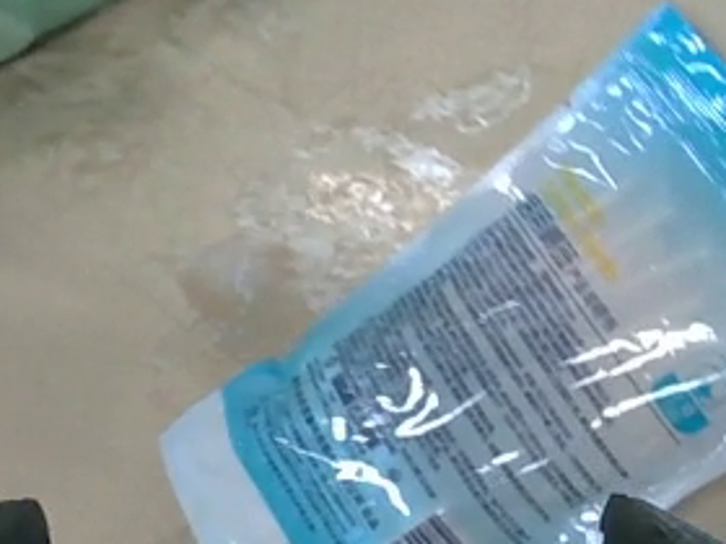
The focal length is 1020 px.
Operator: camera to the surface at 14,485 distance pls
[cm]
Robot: 32.4 centimetres.
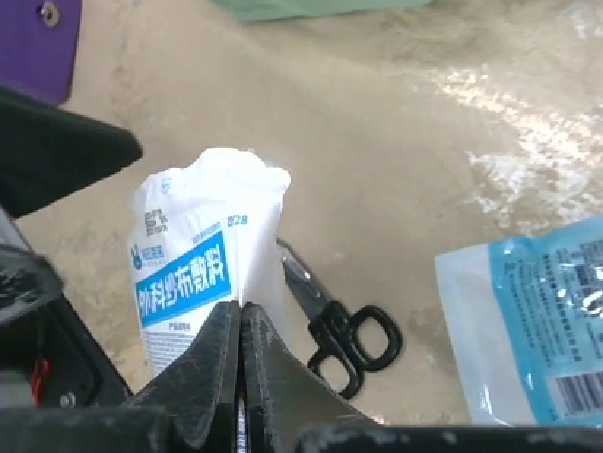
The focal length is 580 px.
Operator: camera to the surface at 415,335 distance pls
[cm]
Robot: 30.0 centimetres.
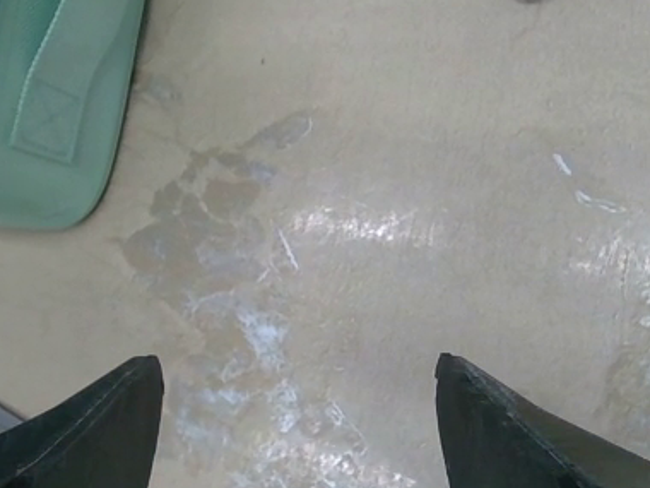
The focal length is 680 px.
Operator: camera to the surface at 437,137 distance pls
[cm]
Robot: 26.7 centimetres.
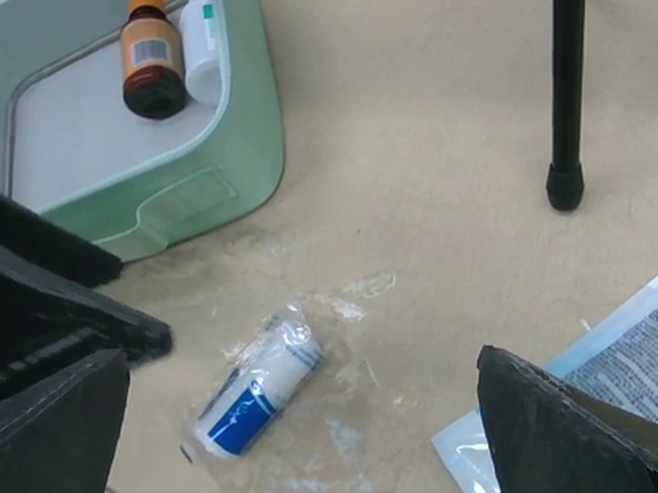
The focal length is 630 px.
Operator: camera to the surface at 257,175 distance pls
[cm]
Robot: 39.5 centimetres.
